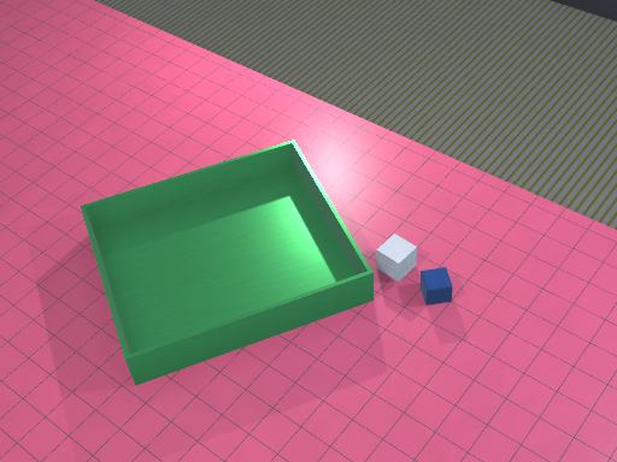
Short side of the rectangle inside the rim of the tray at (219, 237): 27.1 cm
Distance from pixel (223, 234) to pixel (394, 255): 25.2 cm
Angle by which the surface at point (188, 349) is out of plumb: 0°
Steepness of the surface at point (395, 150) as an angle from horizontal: 0°
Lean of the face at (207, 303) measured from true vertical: 90°
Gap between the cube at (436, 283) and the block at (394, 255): 2.6 cm
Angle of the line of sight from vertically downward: 43°
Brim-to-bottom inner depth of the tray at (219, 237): 5.1 cm
